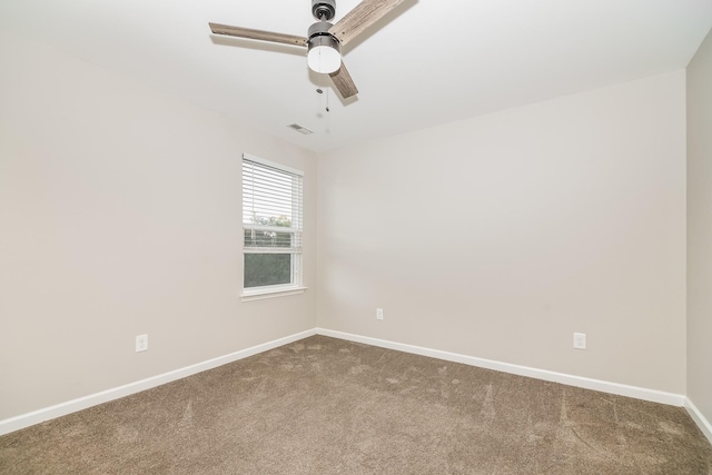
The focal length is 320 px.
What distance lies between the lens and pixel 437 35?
2002mm

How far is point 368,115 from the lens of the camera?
124 inches

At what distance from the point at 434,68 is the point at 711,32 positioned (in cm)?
159

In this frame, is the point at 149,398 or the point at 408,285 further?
the point at 408,285

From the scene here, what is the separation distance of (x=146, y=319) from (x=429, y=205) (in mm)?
2792

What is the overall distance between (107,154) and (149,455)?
2051 mm

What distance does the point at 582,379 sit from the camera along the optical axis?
2611 millimetres

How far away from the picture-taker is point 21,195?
204cm

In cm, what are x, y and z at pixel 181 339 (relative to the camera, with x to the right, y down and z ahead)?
(-153, 90, 284)

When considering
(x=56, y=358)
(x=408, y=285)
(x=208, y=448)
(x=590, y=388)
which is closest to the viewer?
(x=208, y=448)

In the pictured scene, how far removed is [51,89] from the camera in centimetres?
216

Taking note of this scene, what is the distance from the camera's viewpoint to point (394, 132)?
3605 mm

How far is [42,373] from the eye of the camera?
6.91 feet

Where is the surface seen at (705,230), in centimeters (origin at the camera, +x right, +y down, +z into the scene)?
(216, -4, 200)

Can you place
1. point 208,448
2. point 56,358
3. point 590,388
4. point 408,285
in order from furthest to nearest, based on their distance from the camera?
point 408,285
point 590,388
point 56,358
point 208,448

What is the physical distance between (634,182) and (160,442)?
3.66 meters

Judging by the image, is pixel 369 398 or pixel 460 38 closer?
pixel 460 38

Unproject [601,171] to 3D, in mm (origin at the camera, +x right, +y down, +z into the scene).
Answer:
(1949, -521, 2572)

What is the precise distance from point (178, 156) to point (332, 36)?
1.99 metres

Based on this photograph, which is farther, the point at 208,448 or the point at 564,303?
the point at 564,303

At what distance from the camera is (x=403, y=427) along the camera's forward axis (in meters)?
2.05

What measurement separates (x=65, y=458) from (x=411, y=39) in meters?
3.10

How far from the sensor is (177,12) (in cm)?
185
